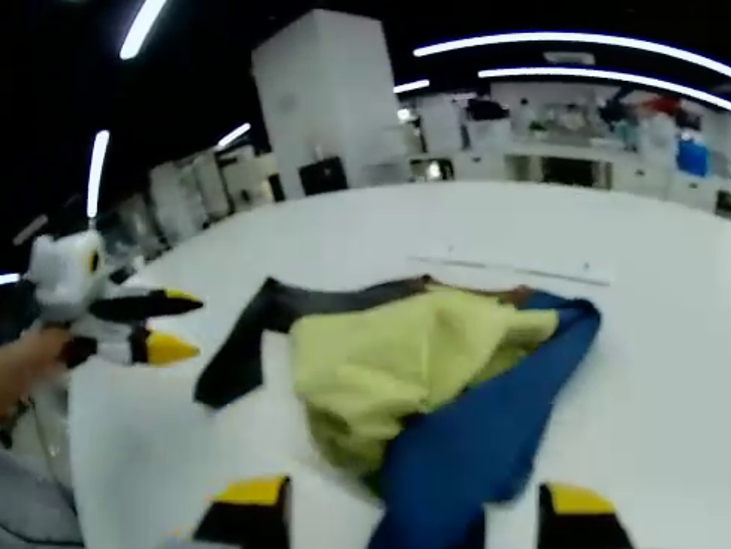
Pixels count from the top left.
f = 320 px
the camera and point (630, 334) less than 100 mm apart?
Nope
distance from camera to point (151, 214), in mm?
About 4653 mm
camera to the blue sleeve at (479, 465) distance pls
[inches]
About 5.2 in
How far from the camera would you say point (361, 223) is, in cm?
About 74.8 cm
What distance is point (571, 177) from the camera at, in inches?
About 97.7 in
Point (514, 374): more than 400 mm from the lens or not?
Nope
